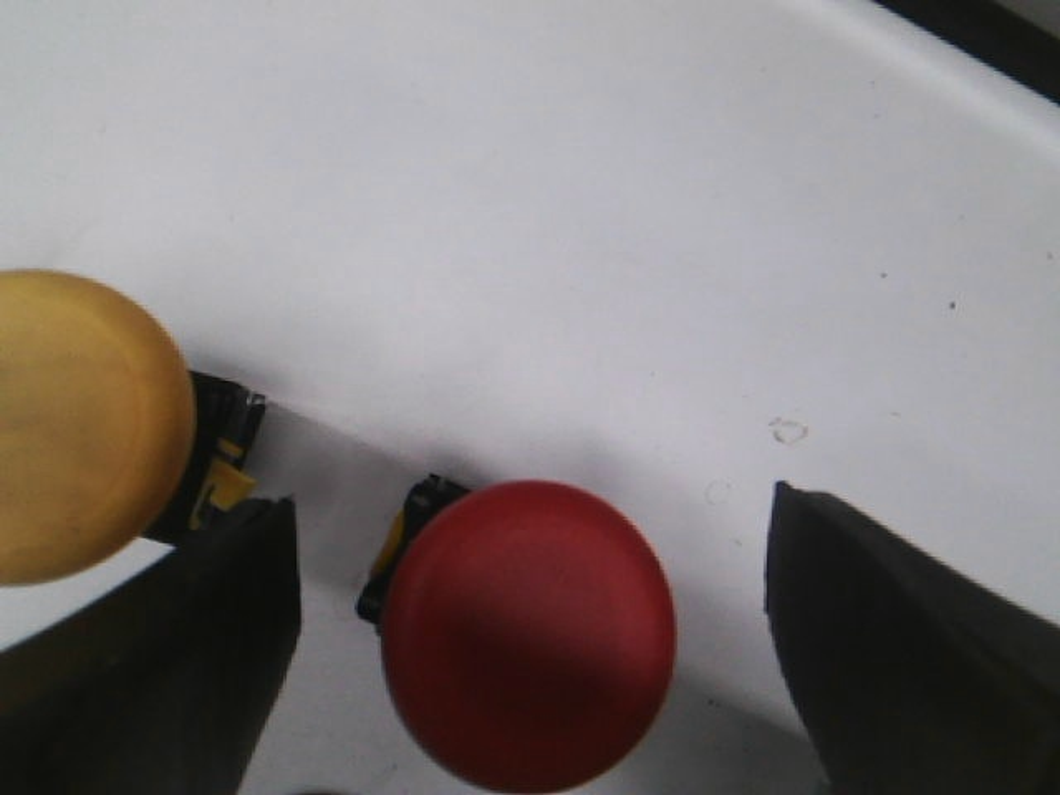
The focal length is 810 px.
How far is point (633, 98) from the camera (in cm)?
20.2
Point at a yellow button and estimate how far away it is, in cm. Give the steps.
Location: (75, 423)
Edge pixels: (98, 284), (98, 562)
Apparent span = 562 - 284 = 278 px
True span: about 3.4 cm
Distance = focal length * true span / apparent span = 810 * 3.4 / 278 = 9.9 cm
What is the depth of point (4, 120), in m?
0.174
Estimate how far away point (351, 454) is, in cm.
17.6
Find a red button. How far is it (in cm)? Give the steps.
Location: (527, 633)
Edge pixels: (378, 630), (676, 643)
Apparent span = sqrt((676 - 378)^2 + (643 - 630)^2) = 298 px
True span: about 3.9 cm
Distance = focal length * true span / apparent span = 810 * 3.9 / 298 = 10.6 cm
